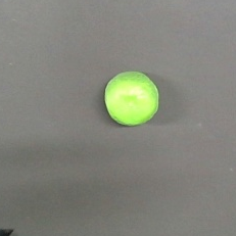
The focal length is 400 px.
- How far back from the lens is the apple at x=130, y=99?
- about 20.6 inches
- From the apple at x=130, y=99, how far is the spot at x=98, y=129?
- about 4.0 inches
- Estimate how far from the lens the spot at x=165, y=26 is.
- about 22.2 inches
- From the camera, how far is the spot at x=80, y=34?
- about 22.7 inches
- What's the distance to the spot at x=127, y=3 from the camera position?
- about 22.1 inches
